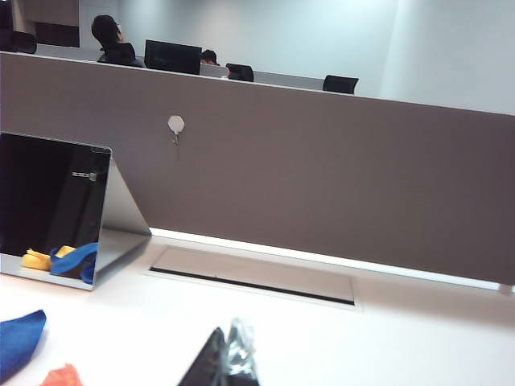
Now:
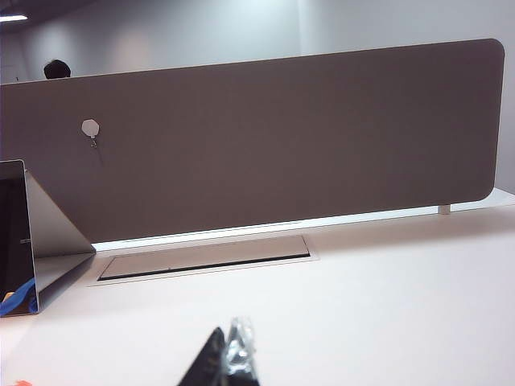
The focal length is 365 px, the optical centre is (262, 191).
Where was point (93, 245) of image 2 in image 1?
[150, 229]
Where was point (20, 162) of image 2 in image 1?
[109, 151]
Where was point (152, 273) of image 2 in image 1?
[199, 277]
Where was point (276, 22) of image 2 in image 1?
[369, 26]
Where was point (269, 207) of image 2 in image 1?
[323, 238]
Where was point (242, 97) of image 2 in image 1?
[327, 128]
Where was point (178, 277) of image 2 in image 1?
[222, 289]
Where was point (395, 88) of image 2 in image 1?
[490, 156]
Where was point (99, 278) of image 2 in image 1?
[151, 267]
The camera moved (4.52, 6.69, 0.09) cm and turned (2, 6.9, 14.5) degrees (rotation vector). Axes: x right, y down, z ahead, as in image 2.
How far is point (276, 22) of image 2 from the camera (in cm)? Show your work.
Match in image 1: (369, 26)
Lens distortion: small
Without the rotation = (369, 26) rotated by (-2, -6.9, -14.5) degrees = (281, 29)
Shift in y = 29 - 22 = 7 px, too small to triangulate
Depth by eye: about 350.4 cm
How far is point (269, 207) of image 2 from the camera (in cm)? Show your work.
Match in image 1: (323, 238)
Lens distortion: small
Without the rotation = (323, 238) rotated by (-2, -6.9, -14.5) degrees = (290, 239)
Shift in y = 239 - 207 = 32 px
Pixels from centre = 239 - 191 = 48 px
Depth = (focal length * move down - pixels from centre * move ahead) / shift = (365 * 6.69 - 48 * 0.09) / 32 = (2441.85 - 4.32) / 32 = 2437.53 / 32 = 76.2 cm
